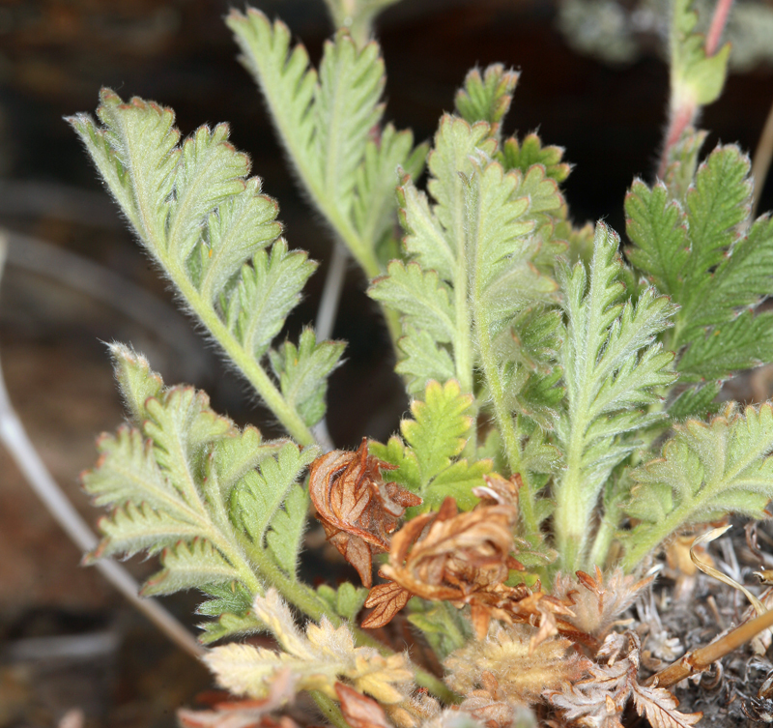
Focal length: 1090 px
What's the biggest dimension of the brown plant debris at (453, 561)?
Answer: 18mm
What's the biggest dimension of the green leaf at (203, 228)?
A) 74mm
B) 28mm
C) 46mm
Answer: C
Can you estimate how far the brown plant debris at (453, 561) is from the green leaf at (203, 228)?
A) 31mm
B) 49mm
Answer: B
